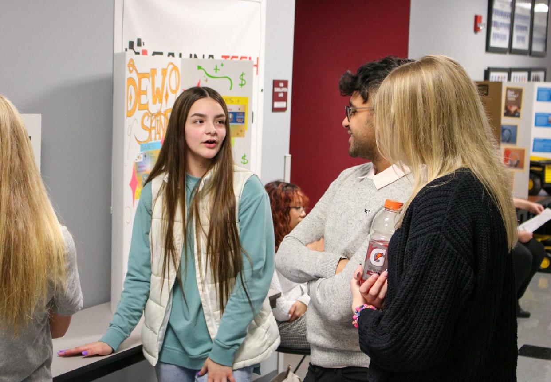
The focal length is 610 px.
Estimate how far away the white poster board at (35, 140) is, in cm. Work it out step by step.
Edges: (20, 113), (39, 171)
True span: about 24.1 cm
Span in pixels = sqrt((39 - 20)^2 + (171 - 113)^2) = 61 px
Depth = focal length * true span / span in pixels = 610 * 24.1 / 61 = 241.0 cm
